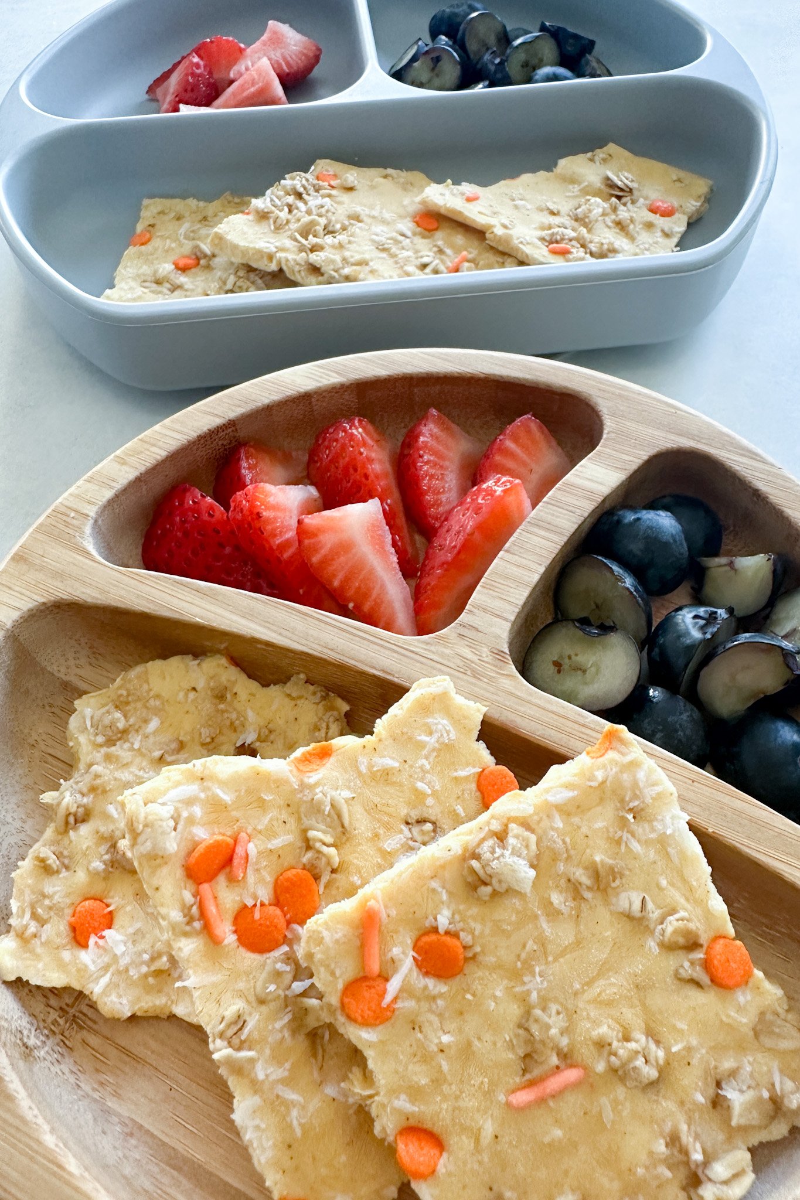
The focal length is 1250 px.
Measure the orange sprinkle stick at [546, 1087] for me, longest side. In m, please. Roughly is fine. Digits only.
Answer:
0.01
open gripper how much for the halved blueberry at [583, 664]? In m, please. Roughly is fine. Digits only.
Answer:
0.02
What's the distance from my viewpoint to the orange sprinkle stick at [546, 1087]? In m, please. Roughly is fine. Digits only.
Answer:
0.16
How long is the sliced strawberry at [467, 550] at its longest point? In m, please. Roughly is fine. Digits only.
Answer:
0.03
